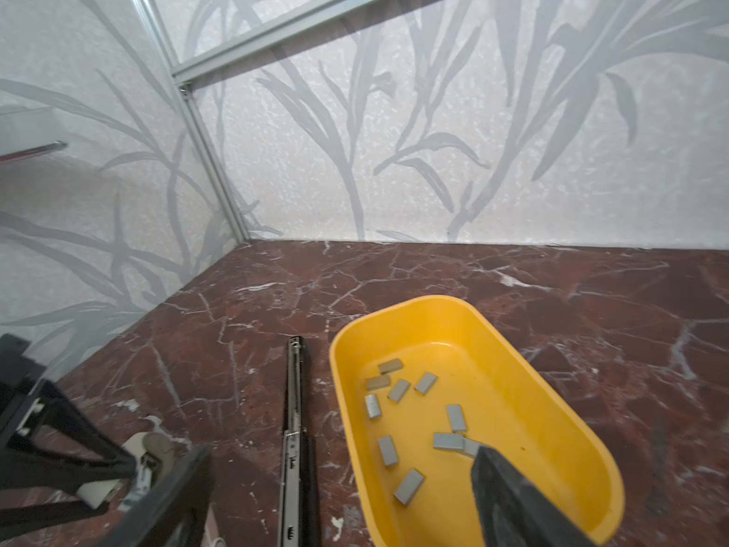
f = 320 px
which way do i move the gripper sideways to line up with the drawer slide at (295, 411)? left
When the pale mini stapler at (154, 443) is moved to the drawer slide at (295, 411), does it go right or left in the photo? right
Looking at this photo, which direction (right or left) should the gripper shift to avoid the tray at (533, 411)? left
Does forward motion of 50 cm put the gripper's fingertips on the far side of the point level with the drawer slide at (295, 411)? (yes/no) yes
